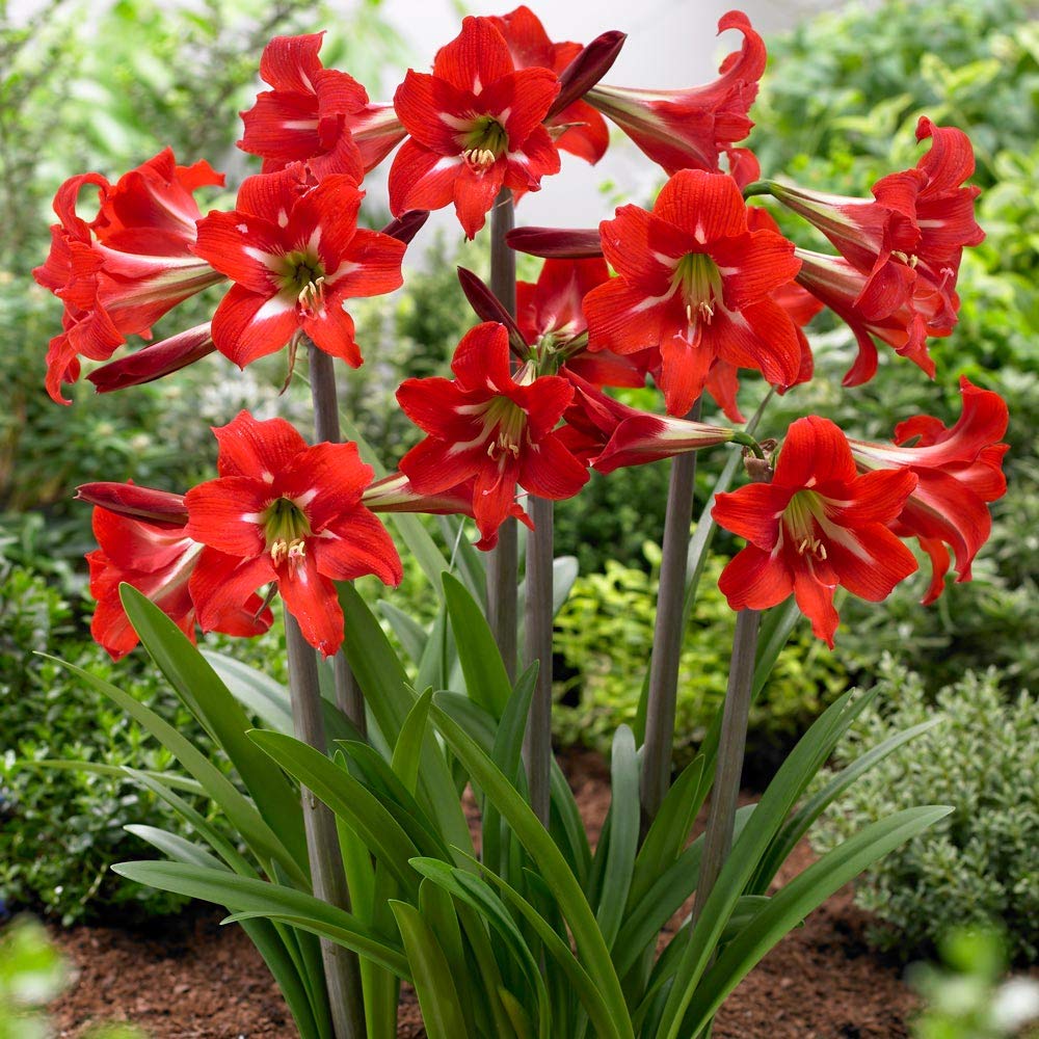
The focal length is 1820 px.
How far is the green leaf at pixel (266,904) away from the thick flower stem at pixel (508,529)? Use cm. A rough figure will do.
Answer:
27 centimeters
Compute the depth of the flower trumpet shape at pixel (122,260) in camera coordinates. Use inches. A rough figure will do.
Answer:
40 inches
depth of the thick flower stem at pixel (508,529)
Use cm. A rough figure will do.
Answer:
111 centimeters
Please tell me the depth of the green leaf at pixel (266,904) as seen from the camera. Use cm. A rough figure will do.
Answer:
106 centimeters
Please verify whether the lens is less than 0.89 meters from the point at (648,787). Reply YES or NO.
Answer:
NO
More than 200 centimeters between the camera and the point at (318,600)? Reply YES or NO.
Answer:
NO
